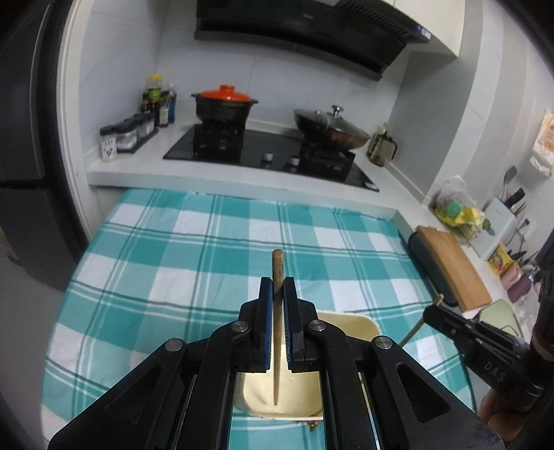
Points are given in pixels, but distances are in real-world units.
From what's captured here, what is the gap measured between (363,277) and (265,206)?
12.11 inches

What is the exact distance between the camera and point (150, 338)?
0.834ft

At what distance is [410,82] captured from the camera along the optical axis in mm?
741

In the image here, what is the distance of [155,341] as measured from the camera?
253mm

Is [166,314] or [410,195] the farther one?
[410,195]

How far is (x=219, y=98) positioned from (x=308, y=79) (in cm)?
50.6

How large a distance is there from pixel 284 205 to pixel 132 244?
39.9 centimetres

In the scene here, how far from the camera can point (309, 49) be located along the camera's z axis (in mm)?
672

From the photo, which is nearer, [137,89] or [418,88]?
[137,89]

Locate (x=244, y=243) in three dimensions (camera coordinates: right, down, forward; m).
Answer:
(-0.066, 0.031, 0.455)

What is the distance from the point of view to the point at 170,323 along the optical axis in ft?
0.935

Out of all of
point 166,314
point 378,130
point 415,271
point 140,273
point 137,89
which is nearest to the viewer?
point 166,314

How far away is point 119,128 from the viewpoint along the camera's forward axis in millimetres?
481

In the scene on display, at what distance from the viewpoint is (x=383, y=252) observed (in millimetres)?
537

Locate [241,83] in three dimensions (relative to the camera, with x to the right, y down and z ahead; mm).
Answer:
(-157, -677, 819)

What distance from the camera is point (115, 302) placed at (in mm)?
275

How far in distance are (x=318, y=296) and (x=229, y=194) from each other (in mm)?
345

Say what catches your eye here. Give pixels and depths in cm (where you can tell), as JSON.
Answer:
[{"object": "checked table", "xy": [166, 249], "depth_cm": 39.1}, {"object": "wooden chopstick", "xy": [276, 332]}, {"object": "cream tray", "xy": [359, 325], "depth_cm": 23.7}]
